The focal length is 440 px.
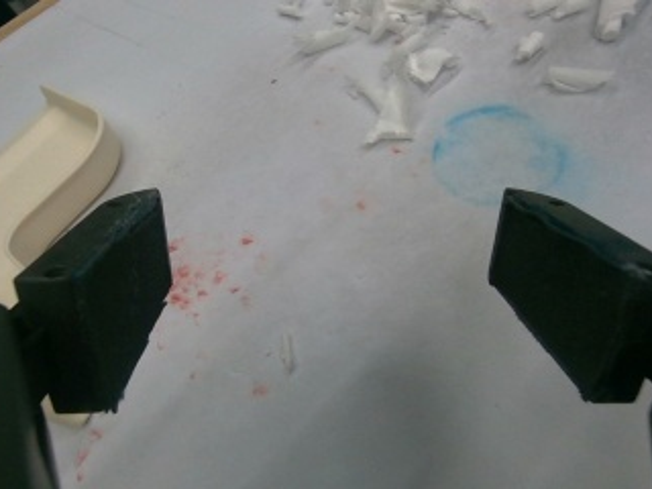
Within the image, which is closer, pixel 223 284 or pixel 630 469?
pixel 630 469

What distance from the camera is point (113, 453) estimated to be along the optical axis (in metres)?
0.136

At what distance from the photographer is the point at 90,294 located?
0.231 ft

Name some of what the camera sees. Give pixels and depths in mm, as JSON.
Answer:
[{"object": "dustpan", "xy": [1, 194], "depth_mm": 225}]

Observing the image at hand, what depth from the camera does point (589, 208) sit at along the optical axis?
145mm

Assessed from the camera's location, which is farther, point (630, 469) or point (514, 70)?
point (514, 70)

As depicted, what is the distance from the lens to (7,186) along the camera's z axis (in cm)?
22.8

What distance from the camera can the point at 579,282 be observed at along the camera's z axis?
0.081 meters

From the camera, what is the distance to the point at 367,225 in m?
0.161

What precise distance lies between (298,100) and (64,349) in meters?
0.167

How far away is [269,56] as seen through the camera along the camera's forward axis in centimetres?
23.7

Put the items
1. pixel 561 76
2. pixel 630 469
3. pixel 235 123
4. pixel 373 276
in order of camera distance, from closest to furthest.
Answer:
1. pixel 630 469
2. pixel 373 276
3. pixel 561 76
4. pixel 235 123

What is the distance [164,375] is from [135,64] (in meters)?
0.208

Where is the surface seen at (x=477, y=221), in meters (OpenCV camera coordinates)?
(0.051, -0.008, 0.152)

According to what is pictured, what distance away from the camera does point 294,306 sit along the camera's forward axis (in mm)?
150

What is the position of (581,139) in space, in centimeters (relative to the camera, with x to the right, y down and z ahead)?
(9.1, -3.7, 16.0)

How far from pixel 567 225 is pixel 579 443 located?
2.43 inches

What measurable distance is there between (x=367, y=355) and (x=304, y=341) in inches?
0.83
